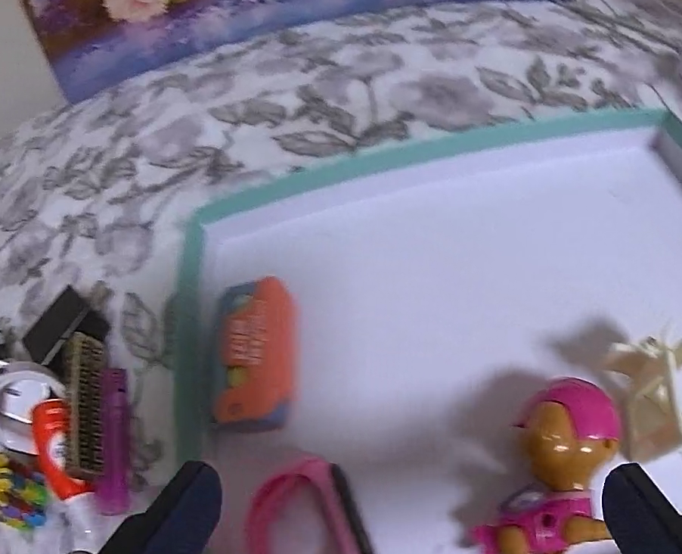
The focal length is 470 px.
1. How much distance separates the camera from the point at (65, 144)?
42.8 cm from the camera.
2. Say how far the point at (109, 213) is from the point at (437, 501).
approx 30.3 cm
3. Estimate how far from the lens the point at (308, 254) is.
It's 24.8 cm away.
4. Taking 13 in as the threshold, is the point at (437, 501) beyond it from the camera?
no
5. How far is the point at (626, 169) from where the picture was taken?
Estimated at 23.2 cm.
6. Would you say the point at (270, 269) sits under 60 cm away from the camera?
yes
